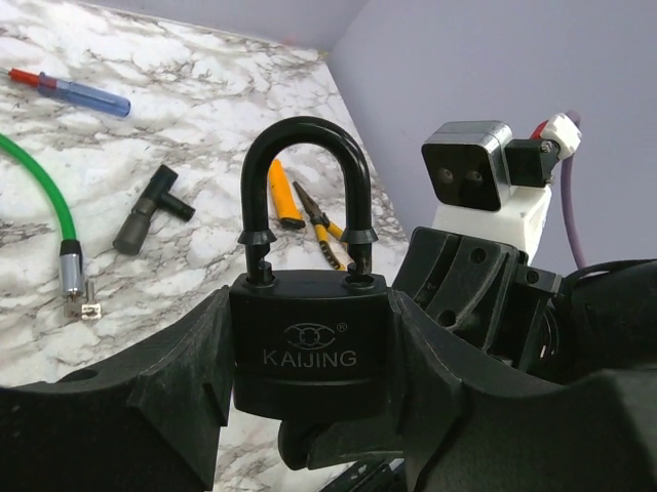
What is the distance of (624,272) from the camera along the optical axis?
22.0 centimetres

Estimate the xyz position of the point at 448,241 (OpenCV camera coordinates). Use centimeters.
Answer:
(5.7, -0.5, 19.8)

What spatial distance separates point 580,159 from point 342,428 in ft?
1.909

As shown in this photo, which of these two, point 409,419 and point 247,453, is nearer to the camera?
point 409,419

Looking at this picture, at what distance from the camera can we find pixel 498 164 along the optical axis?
194 mm

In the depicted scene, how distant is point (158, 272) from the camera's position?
0.465 meters

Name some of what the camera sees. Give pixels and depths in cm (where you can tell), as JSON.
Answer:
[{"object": "pliers", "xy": [317, 220], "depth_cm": 63.4}, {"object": "green cable", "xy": [46, 185]}, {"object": "shackle", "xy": [304, 144]}]

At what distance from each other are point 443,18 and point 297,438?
0.731 m

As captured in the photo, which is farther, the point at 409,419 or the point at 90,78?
the point at 90,78

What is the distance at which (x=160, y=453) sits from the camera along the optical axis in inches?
3.02

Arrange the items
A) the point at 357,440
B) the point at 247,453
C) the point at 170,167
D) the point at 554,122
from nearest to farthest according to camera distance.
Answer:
the point at 357,440 → the point at 554,122 → the point at 247,453 → the point at 170,167

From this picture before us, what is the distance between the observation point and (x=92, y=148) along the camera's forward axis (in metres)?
0.474

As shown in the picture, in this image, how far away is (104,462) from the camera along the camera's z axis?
0.200 feet

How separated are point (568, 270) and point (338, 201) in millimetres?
379

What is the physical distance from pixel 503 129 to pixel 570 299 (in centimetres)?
10.9

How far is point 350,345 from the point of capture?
12.7 cm

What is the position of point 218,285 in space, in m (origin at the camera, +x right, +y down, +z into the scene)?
(-0.143, 0.043, 0.505)

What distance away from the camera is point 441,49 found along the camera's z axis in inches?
27.14
